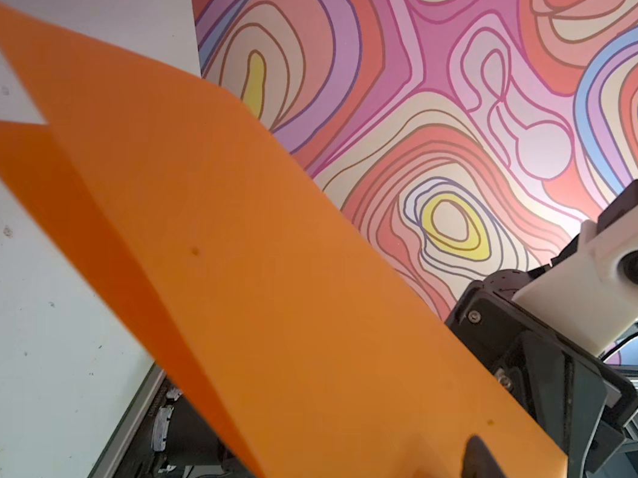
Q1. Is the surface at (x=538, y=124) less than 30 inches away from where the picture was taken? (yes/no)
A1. yes

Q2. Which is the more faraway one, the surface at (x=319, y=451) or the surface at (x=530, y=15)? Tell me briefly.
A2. It's the surface at (x=530, y=15).

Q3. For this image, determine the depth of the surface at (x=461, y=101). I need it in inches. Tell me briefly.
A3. Depth: 21.6 inches.

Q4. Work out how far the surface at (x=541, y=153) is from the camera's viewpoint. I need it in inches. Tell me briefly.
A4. Around 22.4 inches.

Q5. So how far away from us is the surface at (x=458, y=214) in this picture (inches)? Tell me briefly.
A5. About 24.7 inches from the camera.

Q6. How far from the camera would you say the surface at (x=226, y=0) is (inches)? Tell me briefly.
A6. Looks like 21.2 inches.

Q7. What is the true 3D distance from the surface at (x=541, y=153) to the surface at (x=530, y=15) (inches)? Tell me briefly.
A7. Straight line: 7.2 inches.

